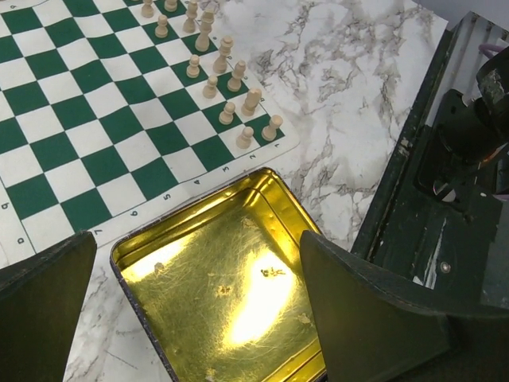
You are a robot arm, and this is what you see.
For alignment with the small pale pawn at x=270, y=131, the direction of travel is right.
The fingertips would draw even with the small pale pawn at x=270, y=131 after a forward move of 23.0 cm.
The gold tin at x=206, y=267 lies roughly 18.4 cm from the fingertips.
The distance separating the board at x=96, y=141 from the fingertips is 25.4 cm.
